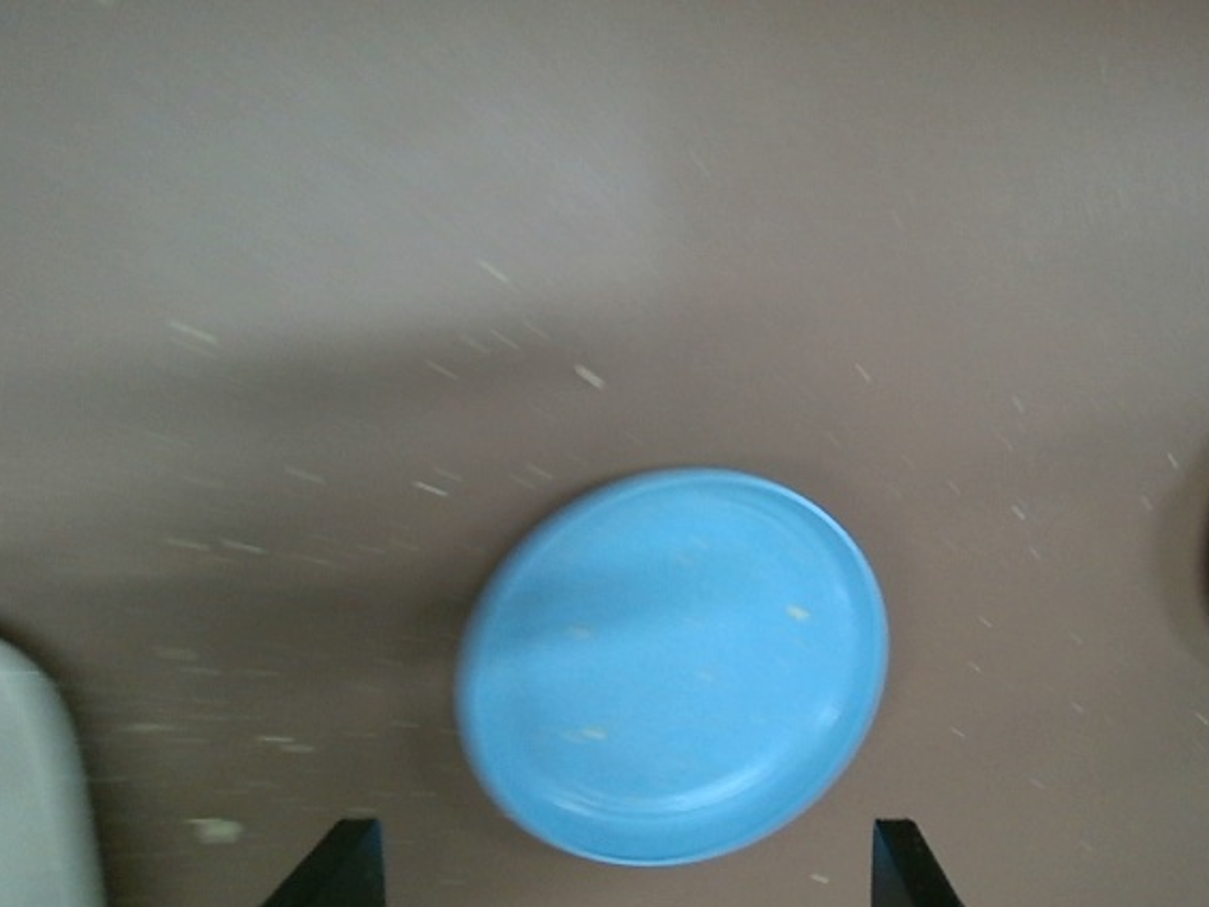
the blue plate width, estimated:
19.9cm
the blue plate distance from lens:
40.0cm
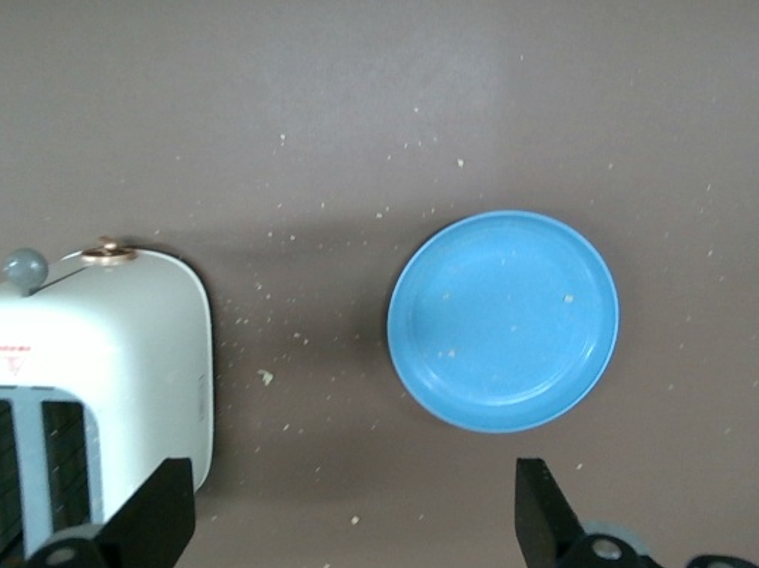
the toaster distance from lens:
31.6cm
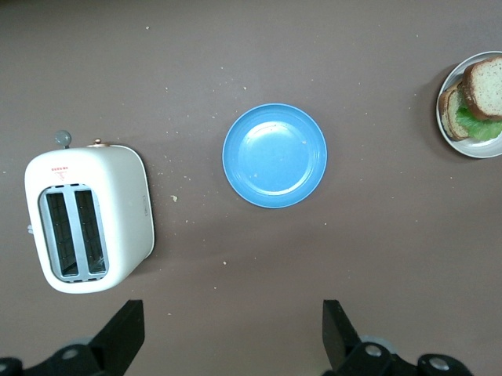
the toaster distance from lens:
46.3cm
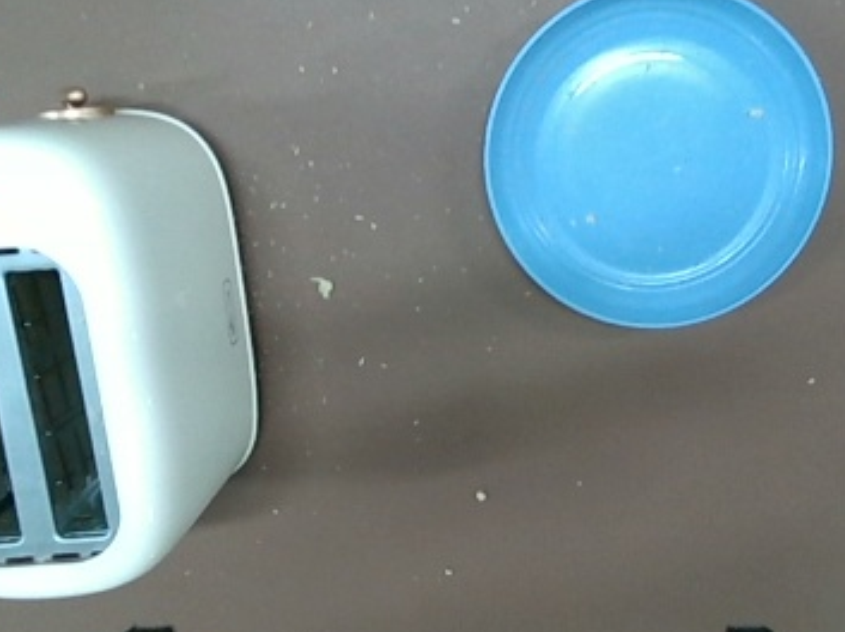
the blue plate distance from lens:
54.5cm
